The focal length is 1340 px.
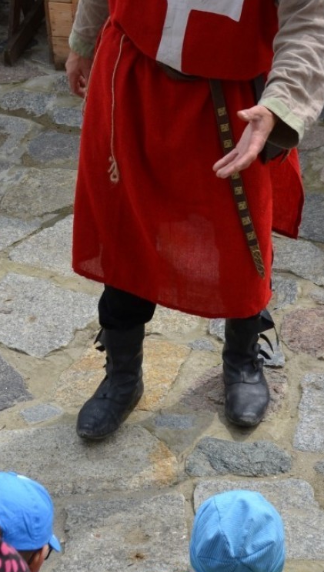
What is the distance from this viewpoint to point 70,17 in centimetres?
558

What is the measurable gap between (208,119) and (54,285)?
1.26m

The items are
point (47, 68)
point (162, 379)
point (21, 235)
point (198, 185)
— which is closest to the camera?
point (198, 185)

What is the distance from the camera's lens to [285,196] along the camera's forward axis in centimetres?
350

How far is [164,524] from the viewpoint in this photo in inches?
132

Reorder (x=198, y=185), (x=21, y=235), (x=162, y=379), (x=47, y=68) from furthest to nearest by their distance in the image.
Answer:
(x=47, y=68)
(x=21, y=235)
(x=162, y=379)
(x=198, y=185)

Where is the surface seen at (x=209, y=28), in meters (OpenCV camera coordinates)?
(0.11, -0.59, 3.09)

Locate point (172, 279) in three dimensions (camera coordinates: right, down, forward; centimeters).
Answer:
(3, -2, 341)

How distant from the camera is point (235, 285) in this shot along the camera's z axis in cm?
338

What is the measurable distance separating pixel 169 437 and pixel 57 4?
252 centimetres

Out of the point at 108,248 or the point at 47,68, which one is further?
the point at 47,68

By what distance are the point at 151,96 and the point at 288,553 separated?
1140 millimetres

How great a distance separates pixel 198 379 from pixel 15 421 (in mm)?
546

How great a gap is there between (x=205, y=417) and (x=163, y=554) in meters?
0.57

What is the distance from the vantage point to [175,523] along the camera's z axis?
11.0 ft

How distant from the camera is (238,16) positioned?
3074 mm

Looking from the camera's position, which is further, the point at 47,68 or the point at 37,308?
the point at 47,68

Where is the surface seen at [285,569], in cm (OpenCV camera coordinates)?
(29, 67, 320)

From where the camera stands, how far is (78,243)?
3.48 metres

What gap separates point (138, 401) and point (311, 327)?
63cm

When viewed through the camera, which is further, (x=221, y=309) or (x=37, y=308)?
(x=37, y=308)

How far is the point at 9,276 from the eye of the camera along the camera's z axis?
14.3 feet

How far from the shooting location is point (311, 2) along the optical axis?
2.98m
